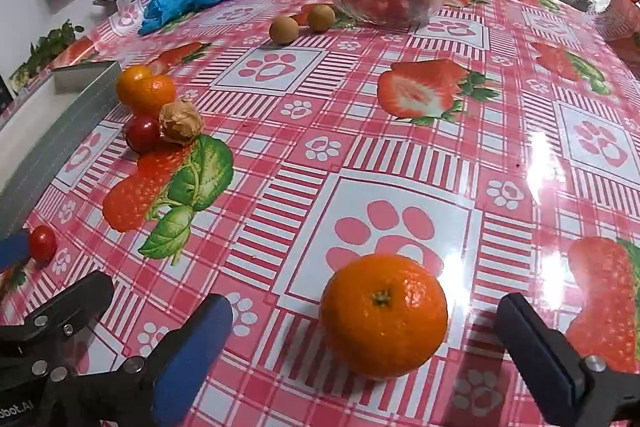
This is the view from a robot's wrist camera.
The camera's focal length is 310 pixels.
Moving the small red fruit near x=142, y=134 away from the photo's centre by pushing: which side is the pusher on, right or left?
right
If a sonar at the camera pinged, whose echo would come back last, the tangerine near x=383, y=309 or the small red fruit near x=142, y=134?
the small red fruit
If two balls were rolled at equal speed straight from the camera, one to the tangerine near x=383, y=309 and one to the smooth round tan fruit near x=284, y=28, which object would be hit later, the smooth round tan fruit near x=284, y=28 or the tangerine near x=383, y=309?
the smooth round tan fruit
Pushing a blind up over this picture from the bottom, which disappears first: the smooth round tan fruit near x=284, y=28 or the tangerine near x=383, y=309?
the tangerine
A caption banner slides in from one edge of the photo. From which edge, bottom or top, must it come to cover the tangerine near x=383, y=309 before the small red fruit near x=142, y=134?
bottom
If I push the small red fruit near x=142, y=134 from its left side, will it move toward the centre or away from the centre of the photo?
toward the centre
